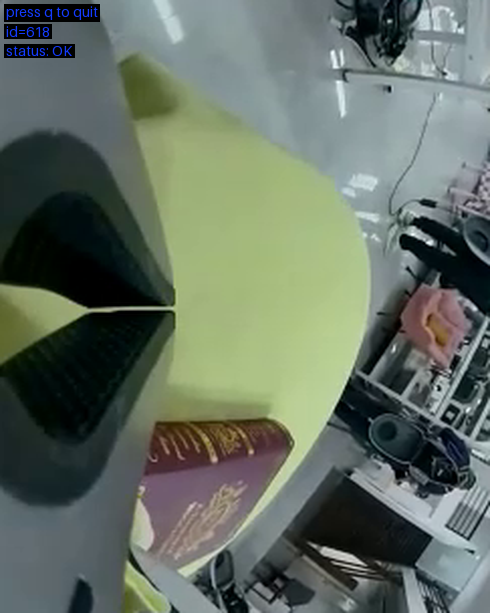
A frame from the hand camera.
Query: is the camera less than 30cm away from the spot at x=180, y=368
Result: yep
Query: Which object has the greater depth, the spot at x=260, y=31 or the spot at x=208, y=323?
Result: the spot at x=260, y=31
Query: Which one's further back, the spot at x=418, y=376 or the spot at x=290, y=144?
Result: the spot at x=418, y=376
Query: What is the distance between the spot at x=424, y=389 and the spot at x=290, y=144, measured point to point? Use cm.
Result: 317.6cm
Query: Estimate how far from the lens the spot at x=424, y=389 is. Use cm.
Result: 306.7cm
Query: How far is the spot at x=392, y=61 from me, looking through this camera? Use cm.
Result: 107.7cm
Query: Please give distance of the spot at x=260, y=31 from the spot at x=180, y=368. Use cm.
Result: 111.5cm
